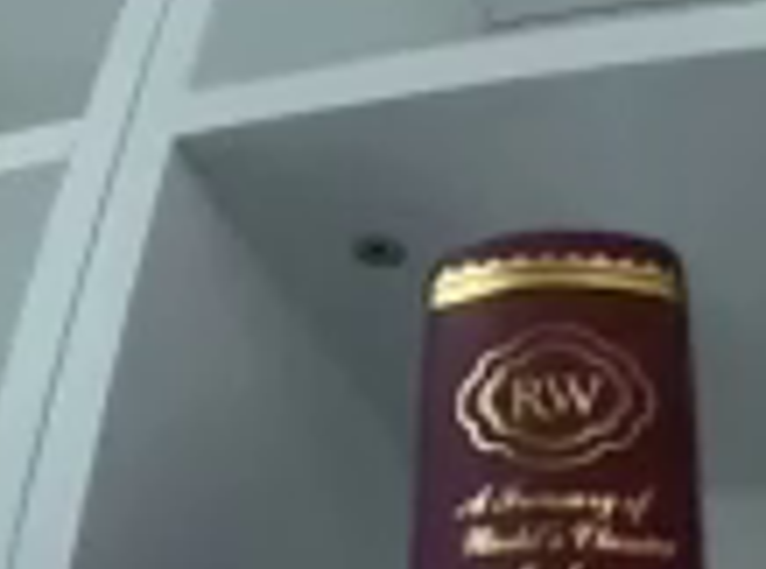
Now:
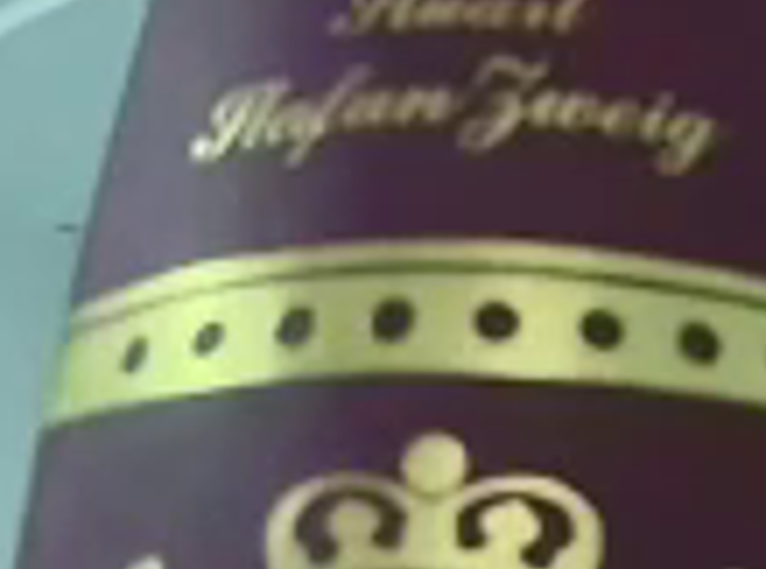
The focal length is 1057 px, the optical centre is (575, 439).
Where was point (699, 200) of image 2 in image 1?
moved
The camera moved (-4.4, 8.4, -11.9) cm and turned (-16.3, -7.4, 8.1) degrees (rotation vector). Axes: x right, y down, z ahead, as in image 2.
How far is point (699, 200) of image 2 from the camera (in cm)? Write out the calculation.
In image 1: it moved, so can't triangulate
Estimated depth: about 6.9 cm
